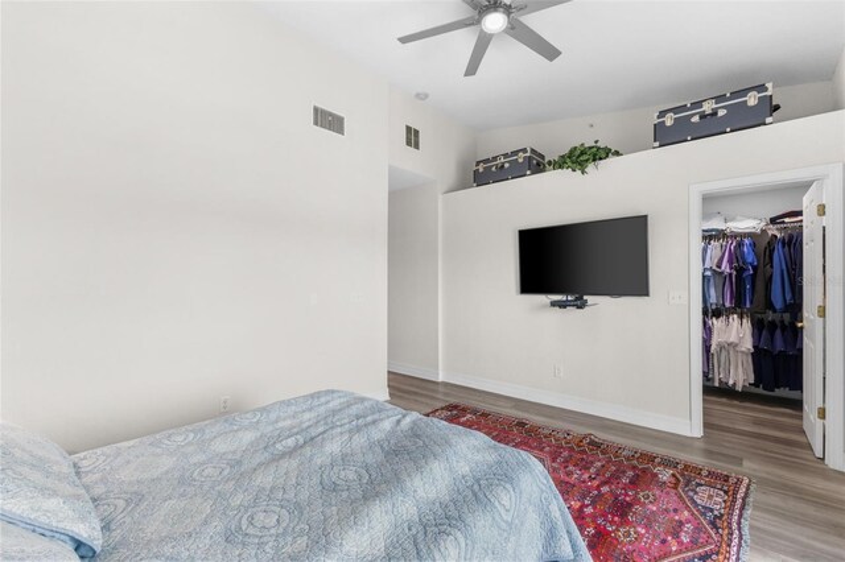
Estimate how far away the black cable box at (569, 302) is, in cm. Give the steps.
Edges: (549, 302), (588, 302)
Physical size ≈ 37.0 cm
Size in the image = 588 - 549 = 39 px
Focal length ≈ 380 px
Depth = focal length × physical size / size in the image = 380 × 37.0 / 39 = 360.5 cm
